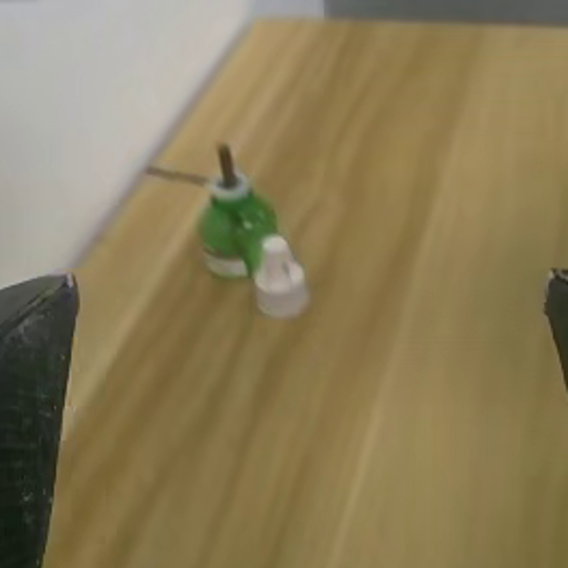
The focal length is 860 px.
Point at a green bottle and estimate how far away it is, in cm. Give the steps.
Location: (236, 221)
Endpoints: (207, 206), (278, 226)
Size in pixels = sqrt((278 - 207)**2 + (226 - 206)**2) = 74 px
True size ~ 4.2 cm
Depth = focal length * true size / size in pixels = 860 * 4.2 / 74 = 48.8 cm
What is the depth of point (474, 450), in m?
0.372
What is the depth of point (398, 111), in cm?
58.8
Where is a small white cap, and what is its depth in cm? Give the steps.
Location: (279, 281)
Endpoints: (281, 238), (281, 316)
Size in pixels = 316 - 238 = 78 px
True size ~ 4.2 cm
Depth = focal length * true size / size in pixels = 860 * 4.2 / 78 = 46.3 cm
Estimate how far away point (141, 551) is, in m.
0.358
